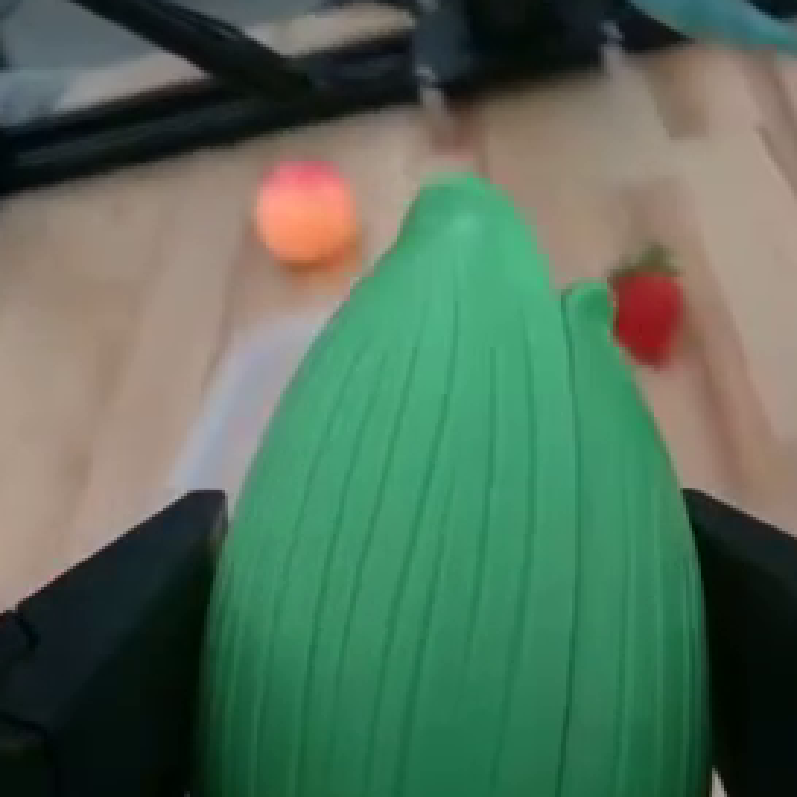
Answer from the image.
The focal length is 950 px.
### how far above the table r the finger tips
I'd estimate 18.5 centimeters.

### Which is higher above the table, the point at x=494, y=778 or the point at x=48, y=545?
It's the point at x=494, y=778.

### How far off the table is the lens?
It's 27.2 centimeters up.

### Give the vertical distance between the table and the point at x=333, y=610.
Its height is 21.0 centimeters.

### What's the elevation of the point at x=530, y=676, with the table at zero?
It's 20.5 centimeters up.

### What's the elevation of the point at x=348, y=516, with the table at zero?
It's 21.4 centimeters up.

